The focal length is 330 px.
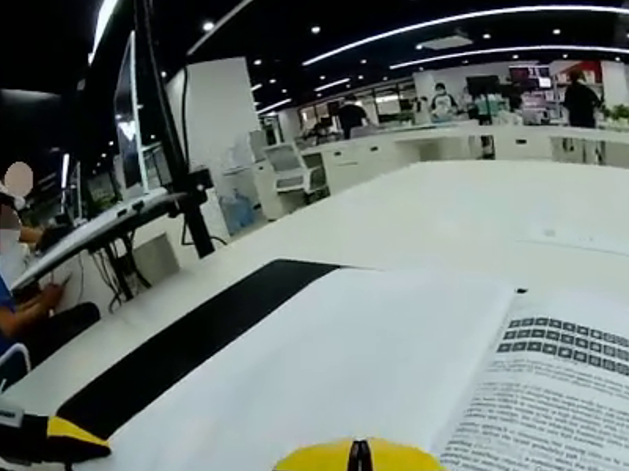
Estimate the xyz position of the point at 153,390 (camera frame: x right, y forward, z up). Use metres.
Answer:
(-0.130, 0.217, -0.113)

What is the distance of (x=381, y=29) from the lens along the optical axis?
4.534 meters

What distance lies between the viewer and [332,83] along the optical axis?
226.58 inches

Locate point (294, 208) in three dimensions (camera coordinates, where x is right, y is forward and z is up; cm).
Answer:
(-20.6, 346.3, 29.0)

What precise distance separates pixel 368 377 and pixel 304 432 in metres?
0.048

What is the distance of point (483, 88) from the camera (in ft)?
15.230

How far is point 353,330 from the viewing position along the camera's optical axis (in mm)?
219

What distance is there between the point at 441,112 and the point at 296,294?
5.852 meters

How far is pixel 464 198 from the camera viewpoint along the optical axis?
0.495 m

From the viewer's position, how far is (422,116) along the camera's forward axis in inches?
212.15

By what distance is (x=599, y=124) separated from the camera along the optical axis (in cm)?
294.7

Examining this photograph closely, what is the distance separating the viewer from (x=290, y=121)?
5693mm

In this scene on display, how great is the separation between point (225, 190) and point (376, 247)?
14.221 feet

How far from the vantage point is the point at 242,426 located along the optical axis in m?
0.156

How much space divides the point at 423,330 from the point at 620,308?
141 millimetres

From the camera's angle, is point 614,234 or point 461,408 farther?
point 614,234

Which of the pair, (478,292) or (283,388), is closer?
(283,388)

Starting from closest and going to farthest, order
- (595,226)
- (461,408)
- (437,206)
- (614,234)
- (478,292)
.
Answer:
1. (461,408)
2. (478,292)
3. (614,234)
4. (595,226)
5. (437,206)

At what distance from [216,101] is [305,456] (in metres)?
5.089

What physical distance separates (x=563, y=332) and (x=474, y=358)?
5.9cm

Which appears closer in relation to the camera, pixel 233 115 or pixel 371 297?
pixel 371 297

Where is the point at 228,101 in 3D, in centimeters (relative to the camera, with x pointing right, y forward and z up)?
(-129.6, 458.5, 203.8)

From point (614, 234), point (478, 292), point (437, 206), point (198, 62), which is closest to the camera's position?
point (478, 292)
